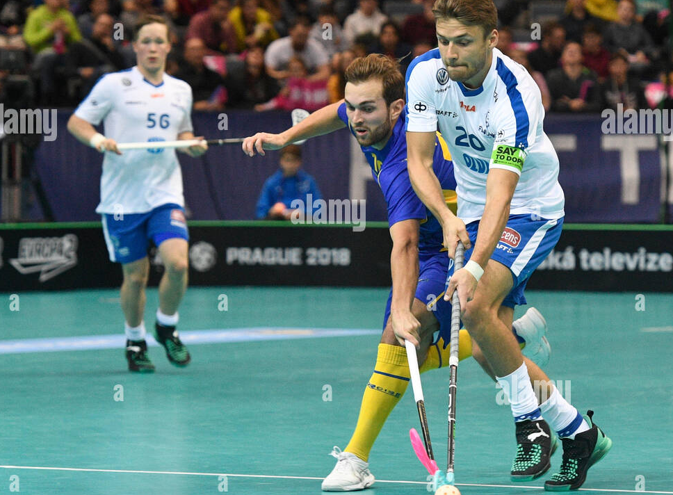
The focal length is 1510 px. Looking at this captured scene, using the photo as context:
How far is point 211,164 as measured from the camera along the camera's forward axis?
53.6 ft

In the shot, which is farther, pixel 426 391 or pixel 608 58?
pixel 608 58

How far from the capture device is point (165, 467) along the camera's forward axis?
661cm

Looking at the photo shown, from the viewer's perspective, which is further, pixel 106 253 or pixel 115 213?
pixel 106 253

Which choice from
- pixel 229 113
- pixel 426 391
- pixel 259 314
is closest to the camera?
pixel 426 391

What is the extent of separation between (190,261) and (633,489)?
1052 cm

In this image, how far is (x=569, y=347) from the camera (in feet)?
36.4

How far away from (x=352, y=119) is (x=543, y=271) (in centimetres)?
971

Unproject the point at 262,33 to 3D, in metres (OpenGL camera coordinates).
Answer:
(-0.87, 2.53, -17.80)

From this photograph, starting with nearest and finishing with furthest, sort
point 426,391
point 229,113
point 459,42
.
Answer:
point 459,42 < point 426,391 < point 229,113

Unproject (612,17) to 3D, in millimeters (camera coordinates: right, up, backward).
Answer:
(3437, 2858, -18765)

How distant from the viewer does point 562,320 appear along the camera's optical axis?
42.3 feet

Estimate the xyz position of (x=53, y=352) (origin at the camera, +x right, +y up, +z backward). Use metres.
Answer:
(-2.06, -0.76, -10.94)

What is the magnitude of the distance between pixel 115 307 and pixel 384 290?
123 inches

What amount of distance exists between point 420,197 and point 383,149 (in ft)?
1.75

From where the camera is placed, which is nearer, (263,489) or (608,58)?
(263,489)

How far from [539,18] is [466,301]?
547 inches

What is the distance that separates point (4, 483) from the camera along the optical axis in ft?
20.4

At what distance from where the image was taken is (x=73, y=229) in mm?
15633

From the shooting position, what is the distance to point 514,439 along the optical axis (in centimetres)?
730

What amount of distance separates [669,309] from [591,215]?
2.41m

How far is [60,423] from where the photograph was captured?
310 inches

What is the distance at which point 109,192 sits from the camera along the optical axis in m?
10.2
